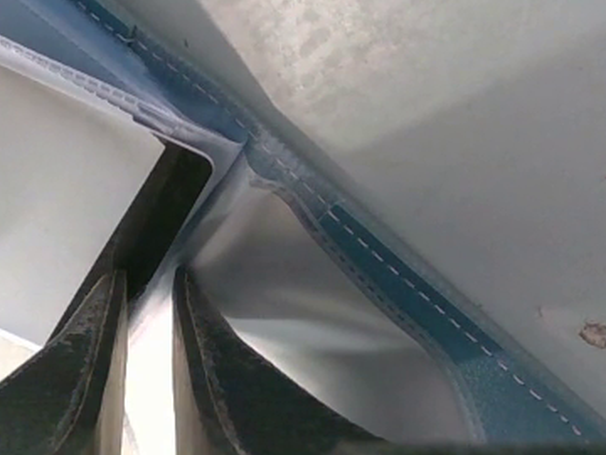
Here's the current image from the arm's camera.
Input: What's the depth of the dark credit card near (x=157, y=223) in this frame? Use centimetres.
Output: Estimated at 12.8 cm.
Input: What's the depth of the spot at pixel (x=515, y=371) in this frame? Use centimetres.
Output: Estimated at 12.0 cm.
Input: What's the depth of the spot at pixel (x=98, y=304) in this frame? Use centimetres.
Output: Estimated at 12.1 cm.
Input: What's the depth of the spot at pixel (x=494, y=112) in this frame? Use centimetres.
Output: Estimated at 10.0 cm.
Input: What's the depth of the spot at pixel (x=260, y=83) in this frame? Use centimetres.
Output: Estimated at 11.5 cm.
